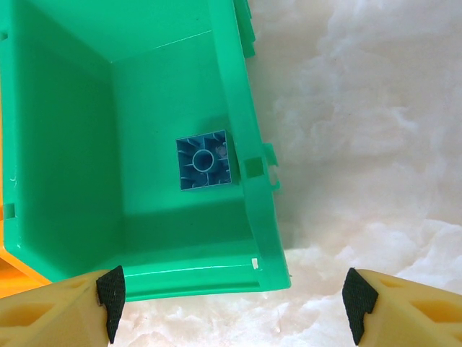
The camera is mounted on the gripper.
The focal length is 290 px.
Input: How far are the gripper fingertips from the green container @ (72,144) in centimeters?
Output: ~12.5 cm
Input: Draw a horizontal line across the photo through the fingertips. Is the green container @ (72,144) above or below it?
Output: above
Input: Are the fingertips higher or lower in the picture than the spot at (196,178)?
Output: lower
